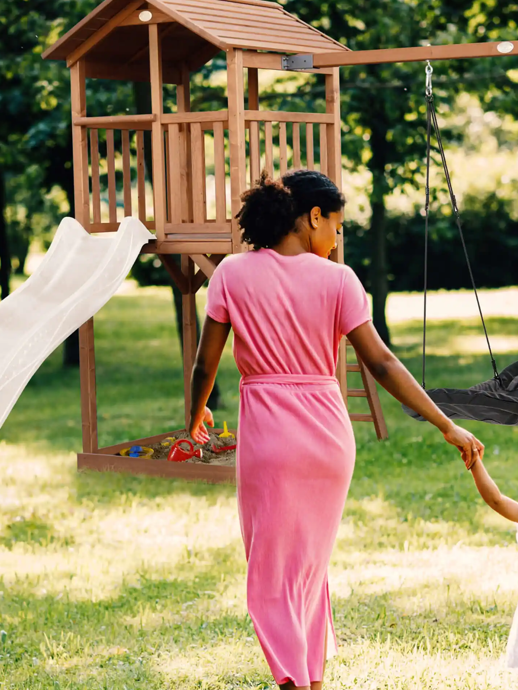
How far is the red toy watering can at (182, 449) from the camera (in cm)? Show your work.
Edge pixels: (167, 456), (201, 452)
True size ≈ 24.0 cm
Size in pixels = sqrt((201 - 167)^2 + (456 - 452)^2) = 34 px
Focal length ≈ 1340 px
Distance from the camera = focal length * true size / size in pixels = 1340 * 24.0 / 34 = 945.9 cm
